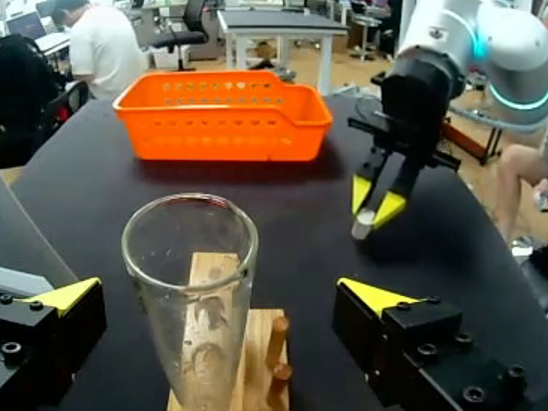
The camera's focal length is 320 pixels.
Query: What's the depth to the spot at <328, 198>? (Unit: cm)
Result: 39.1
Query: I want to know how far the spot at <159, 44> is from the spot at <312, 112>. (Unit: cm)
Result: 247.6
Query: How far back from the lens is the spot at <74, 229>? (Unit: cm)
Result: 31.3
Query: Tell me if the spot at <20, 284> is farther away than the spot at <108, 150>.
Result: no
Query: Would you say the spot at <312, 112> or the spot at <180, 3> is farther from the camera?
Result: spot at <180, 3>
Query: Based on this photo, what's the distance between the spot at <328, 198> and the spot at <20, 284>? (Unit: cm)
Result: 35.9
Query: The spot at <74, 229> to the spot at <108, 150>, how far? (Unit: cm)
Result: 17.8
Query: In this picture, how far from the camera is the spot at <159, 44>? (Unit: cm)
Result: 236.3
